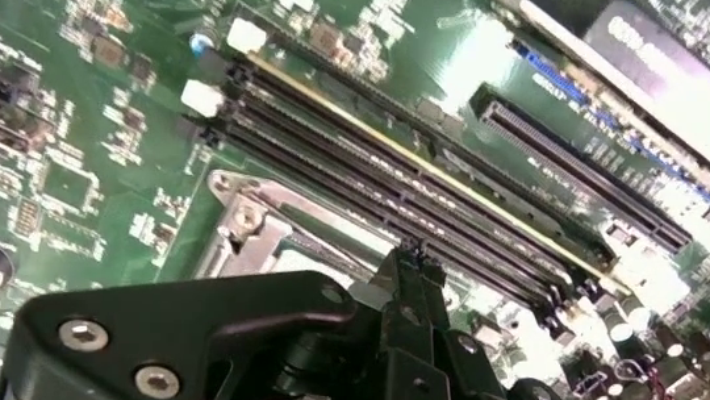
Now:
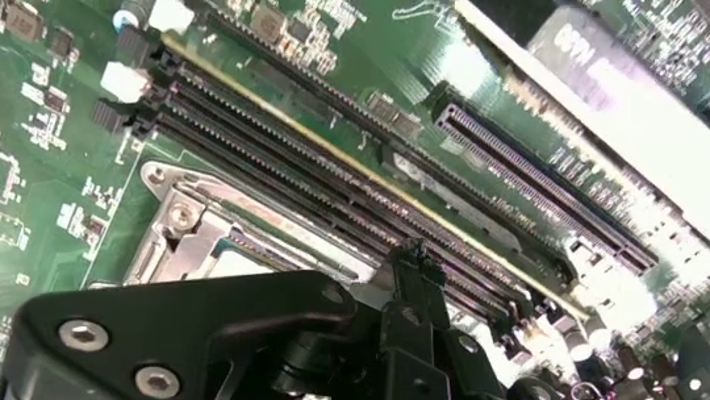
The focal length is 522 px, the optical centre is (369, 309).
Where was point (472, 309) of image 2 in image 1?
[515, 295]
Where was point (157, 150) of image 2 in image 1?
[222, 160]
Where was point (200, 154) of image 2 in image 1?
[264, 161]
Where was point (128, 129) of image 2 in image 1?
[200, 141]
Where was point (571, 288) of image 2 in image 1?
[611, 268]
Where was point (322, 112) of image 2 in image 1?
[380, 115]
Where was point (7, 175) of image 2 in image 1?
[86, 191]
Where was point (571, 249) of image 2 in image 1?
[607, 232]
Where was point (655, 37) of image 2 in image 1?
[679, 29]
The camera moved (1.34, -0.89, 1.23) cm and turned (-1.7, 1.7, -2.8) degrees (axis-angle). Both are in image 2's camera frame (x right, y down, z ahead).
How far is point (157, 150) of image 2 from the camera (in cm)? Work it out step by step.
Same point in image 1: (222, 160)
Lens distortion: small
With the camera's turn undone = (222, 160) rotated by (1.7, -1.7, 2.8) degrees = (212, 134)
Shift in x = 212 - 157 = 55 px
Pixels from centre = 212 - 369 = -157 px
Depth = (focal length × move right - pixels from centre × move ahead) / shift = (522 × 1.34 - (-157) × 1.23) / 55 = (699.48 - (-193.11)) / 55 = 892.59 / 55 = 16.2 cm
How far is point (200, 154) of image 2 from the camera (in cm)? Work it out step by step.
Same point in image 1: (264, 161)
Lens distortion: small
With the camera's turn undone = (264, 161) rotated by (1.7, -1.7, 2.8) degrees = (255, 138)
Shift in x = 255 - 200 = 55 px
Pixels from centre = 255 - 369 = -114 px
Depth = (focal length × move right - pixels from centre × move ahead) / shift = (522 × 1.34 - (-114) × 1.23) / 55 = (699.48 - (-140.22)) / 55 = 839.7 / 55 = 15.3 cm
